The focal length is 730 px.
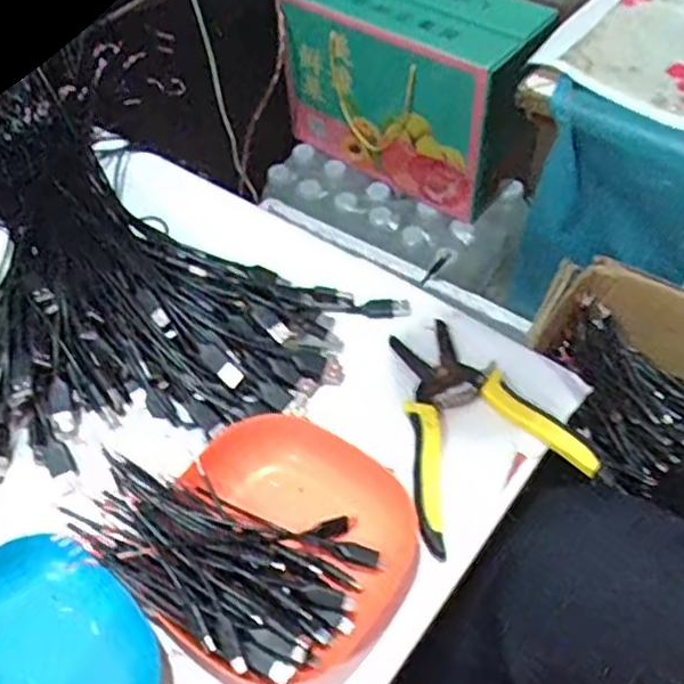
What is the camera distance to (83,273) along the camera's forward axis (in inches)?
20.14

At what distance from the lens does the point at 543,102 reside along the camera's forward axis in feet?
2.126

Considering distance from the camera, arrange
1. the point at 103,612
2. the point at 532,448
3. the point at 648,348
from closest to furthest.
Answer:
the point at 103,612
the point at 532,448
the point at 648,348

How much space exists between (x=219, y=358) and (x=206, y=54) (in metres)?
0.540

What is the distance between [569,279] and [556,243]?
0.139 m

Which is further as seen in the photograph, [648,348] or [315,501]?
[648,348]

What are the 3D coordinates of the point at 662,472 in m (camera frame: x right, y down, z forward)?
(0.268, 0.109, 0.610)

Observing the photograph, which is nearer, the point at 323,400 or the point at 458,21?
the point at 323,400

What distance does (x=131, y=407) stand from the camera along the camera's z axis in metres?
0.493

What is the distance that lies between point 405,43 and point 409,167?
17.9cm

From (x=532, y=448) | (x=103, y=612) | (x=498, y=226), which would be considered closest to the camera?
(x=103, y=612)

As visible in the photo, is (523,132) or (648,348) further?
(523,132)

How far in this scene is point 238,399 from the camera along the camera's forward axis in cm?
48.3

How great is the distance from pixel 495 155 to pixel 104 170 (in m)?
0.543

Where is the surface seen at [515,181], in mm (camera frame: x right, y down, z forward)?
(234, -215, 975)

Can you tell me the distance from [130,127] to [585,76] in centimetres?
43.6

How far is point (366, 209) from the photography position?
101.0 cm

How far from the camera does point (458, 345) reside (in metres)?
0.514

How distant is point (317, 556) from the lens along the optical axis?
1.372 ft

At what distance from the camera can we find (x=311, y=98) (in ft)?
3.263

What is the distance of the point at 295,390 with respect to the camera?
1.620 feet

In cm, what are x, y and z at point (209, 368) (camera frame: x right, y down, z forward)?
(-8.8, 1.8, 48.7)

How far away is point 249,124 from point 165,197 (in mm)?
403
